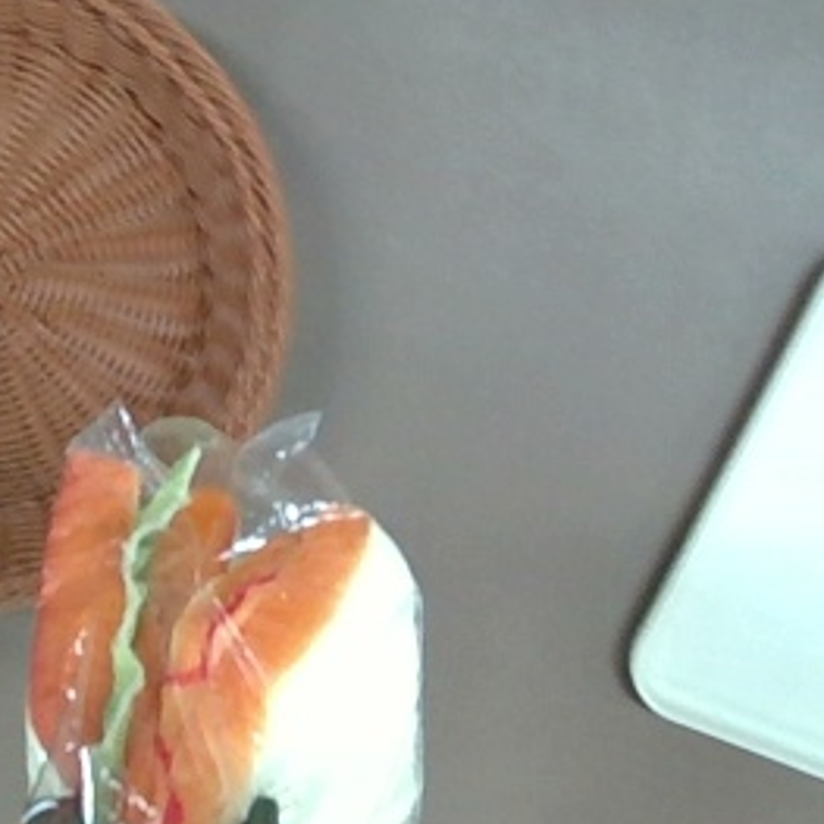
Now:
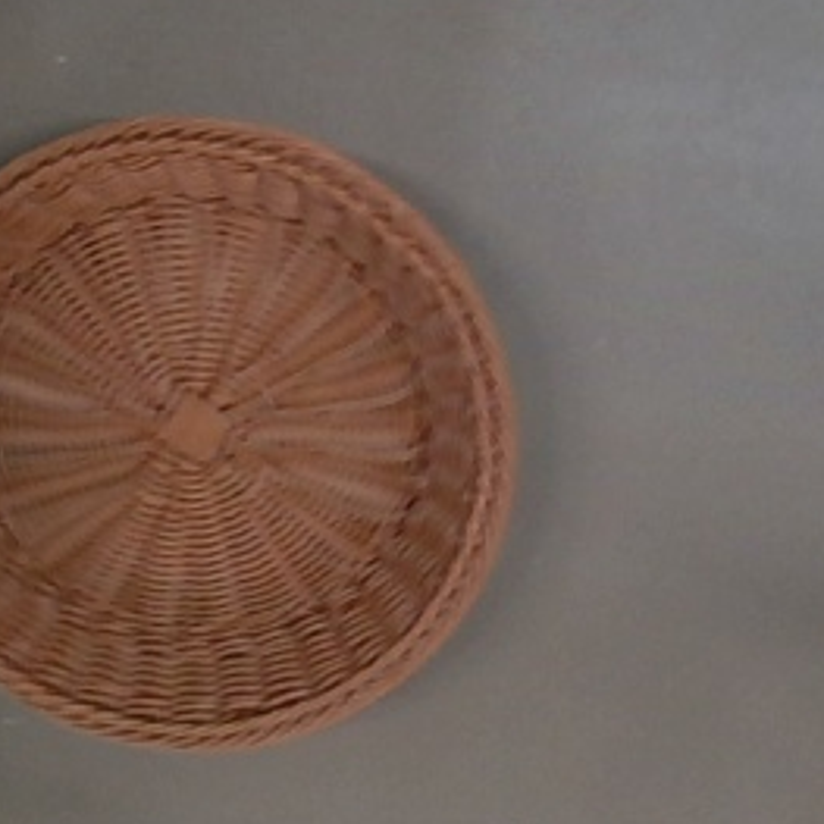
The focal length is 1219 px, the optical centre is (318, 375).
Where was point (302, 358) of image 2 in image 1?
[86, 211]
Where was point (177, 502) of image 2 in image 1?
out of view
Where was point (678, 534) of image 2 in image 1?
[450, 451]
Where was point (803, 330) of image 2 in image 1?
[594, 259]
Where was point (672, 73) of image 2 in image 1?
out of view
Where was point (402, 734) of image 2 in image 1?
hidden
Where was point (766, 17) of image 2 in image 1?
out of view
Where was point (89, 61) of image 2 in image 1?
out of view
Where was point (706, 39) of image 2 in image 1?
out of view
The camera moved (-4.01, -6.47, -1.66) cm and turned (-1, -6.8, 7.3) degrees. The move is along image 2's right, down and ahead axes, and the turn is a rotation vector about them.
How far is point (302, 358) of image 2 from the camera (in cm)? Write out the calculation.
Match in image 1: (86, 211)
Lens distortion: small
With the camera's turn undone = (86, 211) rotated by (1, 6.8, -7.3) degrees = (213, 213)
Disparity in y = 213 - 358 = -145 px
Pixels from centre = 213 - 375 = -162 px
Depth = (focal length × move down - pixels from centre × move ahead) / disparity = (1219 × (-6.47) - (-162) × (-1.66)) / (-145) = (-7886.93 - 268.92) / (-145) = -8155.85 / (-145) = 56.2 cm
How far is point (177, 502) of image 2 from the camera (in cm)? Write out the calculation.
Match in image 1: out of view, so can't triangulate
Depth by eye ≈ 58.5 cm
